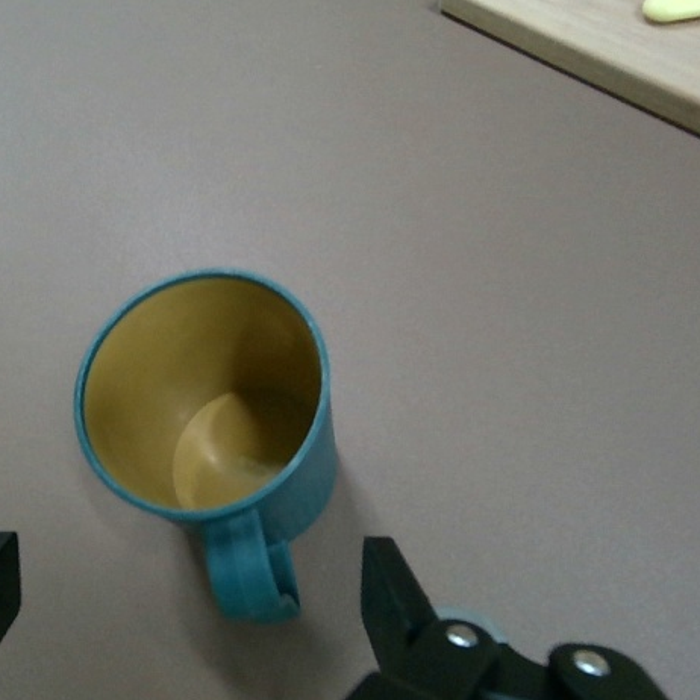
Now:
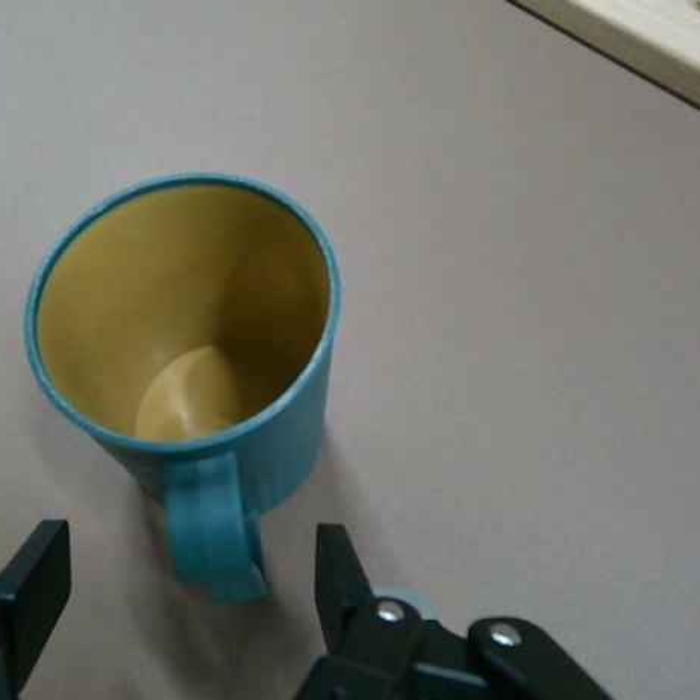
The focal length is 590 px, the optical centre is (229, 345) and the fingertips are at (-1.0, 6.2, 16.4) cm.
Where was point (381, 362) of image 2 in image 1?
[380, 390]
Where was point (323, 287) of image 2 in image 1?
[314, 351]
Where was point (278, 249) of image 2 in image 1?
[275, 315]
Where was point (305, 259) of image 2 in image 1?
[298, 327]
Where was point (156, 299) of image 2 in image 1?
[178, 367]
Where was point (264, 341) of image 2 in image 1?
[275, 385]
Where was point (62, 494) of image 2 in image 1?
[117, 539]
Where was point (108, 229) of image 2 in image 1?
[132, 324]
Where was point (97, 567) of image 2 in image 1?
[155, 600]
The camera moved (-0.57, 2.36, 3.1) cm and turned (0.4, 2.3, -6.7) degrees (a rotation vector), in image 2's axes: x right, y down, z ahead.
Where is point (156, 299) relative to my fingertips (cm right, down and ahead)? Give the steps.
In image 1: (178, 367)
Lens distortion: small
Without the rotation = (178, 367) rotated by (-0.4, -2.3, 6.7) degrees = (152, 364)
Shift in y = 364 - 299 = 65 px
Pixels from centre = 364 - 345 = 19 px
Depth = (focal length * move down - pixels from centre * move ahead) / shift = (590 * 2.36 - 19 * 3.1) / 65 = (1392.4 - 58.9) / 65 = 1333.5 / 65 = 20.5 cm
Right of the camera = (x - centre x) * depth / focal length = (156 - 229) * 20.5 / 590 = -2.5 cm
Down from the camera = (y - centre y) * depth / focal length = (299 - 345) * 20.5 / 590 = -1.6 cm
Offset = (right, down, depth) - fingertips = (-2.5, -1.6, 20.5) - (-1.0, 6.2, 16.4) = (-1.5, -7.8, 4.1) cm
Between the fingers? no
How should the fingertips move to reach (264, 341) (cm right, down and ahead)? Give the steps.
In image 1: (275, 385)
Lens distortion: small
Without the rotation = (275, 385) rotated by (-0.4, -2.3, 6.7) degrees = (246, 393)
Shift in y = 393 - 341 = 52 px
Pixels from centre = 393 - 345 = 48 px
Depth = (focal length * move down - pixels from centre * move ahead) / shift = (590 * 2.36 - 48 * 3.1) / 52 = (1392.4 - 148.8) / 52 = 1243.6 / 52 = 23.9 cm
Right of the camera = (x - centre x) * depth / focal length = (264 - 229) * 23.9 / 590 = 1.4 cm
Down from the camera = (y - centre y) * depth / focal length = (341 - 345) * 23.9 / 590 = -0.2 cm
Offset = (right, down, depth) - fingertips = (1.4, -0.2, 23.9) - (-1.0, 6.2, 16.4) = (2.4, -6.4, 7.5) cm
Between the fingers? no
